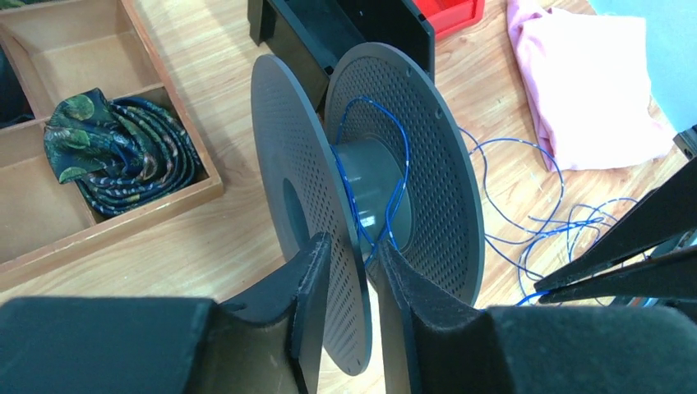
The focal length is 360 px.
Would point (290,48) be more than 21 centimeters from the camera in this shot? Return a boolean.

true

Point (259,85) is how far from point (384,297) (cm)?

approximately 14.4 centimeters

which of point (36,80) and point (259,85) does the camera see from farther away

point (36,80)

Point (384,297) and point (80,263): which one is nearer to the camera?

point (384,297)

